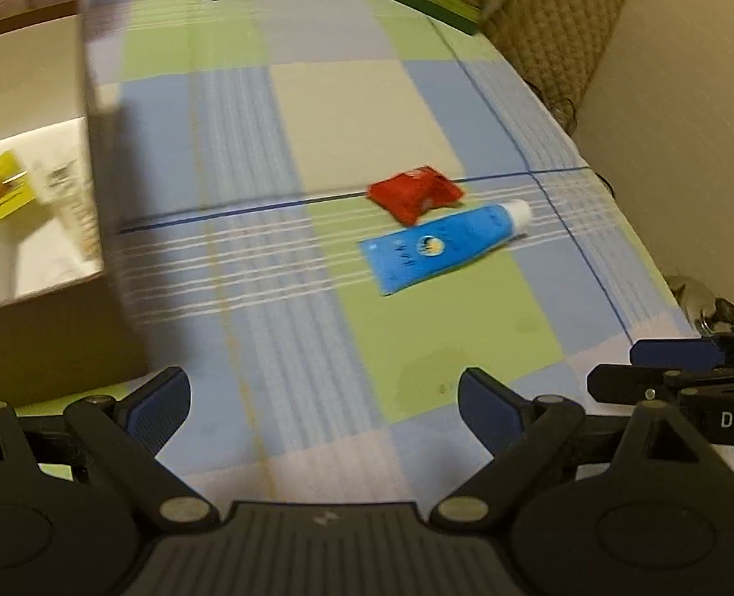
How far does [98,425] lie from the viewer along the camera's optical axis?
0.08 meters

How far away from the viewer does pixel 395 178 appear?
34.8cm

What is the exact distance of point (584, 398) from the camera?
30.8cm

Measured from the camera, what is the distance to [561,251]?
37.2cm

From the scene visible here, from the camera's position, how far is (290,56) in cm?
41.8

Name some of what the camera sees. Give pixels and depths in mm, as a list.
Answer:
- bench (274, 123): 369 mm
- tube (440, 247): 337 mm

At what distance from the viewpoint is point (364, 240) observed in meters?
0.33

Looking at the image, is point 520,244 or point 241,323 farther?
point 520,244

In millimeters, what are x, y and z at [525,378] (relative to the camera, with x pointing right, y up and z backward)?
(107, -55, -307)

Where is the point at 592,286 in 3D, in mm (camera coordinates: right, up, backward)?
(186, 7, -362)

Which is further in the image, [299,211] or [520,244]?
[520,244]

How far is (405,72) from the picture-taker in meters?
0.44

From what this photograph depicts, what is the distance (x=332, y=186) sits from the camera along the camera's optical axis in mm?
351

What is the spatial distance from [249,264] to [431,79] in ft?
0.94

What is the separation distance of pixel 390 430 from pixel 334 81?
0.32 m

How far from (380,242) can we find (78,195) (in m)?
0.21

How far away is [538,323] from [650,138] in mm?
706

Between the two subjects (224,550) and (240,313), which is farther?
(240,313)
